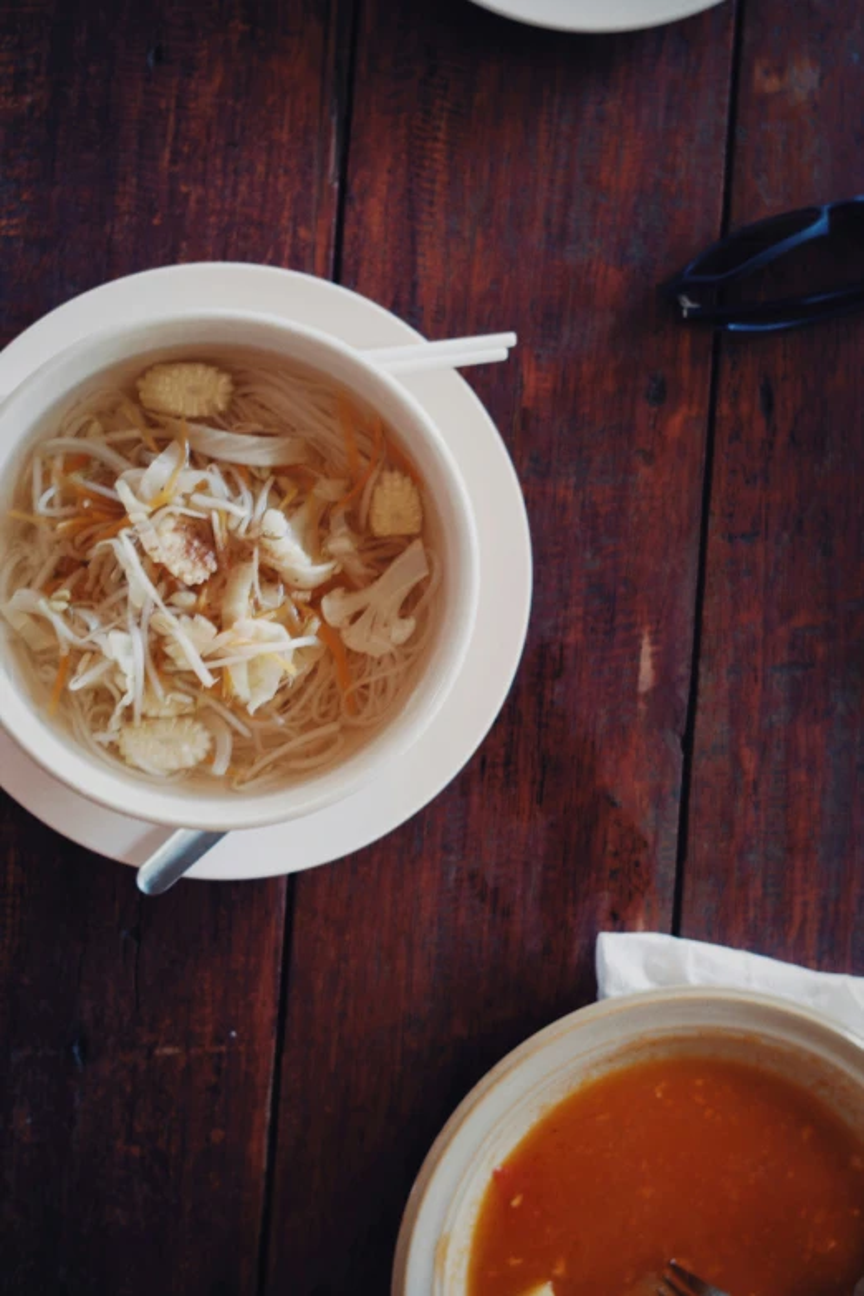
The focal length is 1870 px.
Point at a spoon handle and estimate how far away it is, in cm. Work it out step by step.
Position in the image: (174, 859)
Edges: (138, 888), (224, 833)
Apparent size = √((224 − 138)² + (888 − 833)²) = 102 px
Real size ≈ 3.2 cm
Depth = focal length × real size ÷ apparent size = 1870 × 3.2 ÷ 102 = 58.7 cm
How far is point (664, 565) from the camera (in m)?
0.657
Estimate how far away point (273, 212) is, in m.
0.641
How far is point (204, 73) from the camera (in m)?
0.640
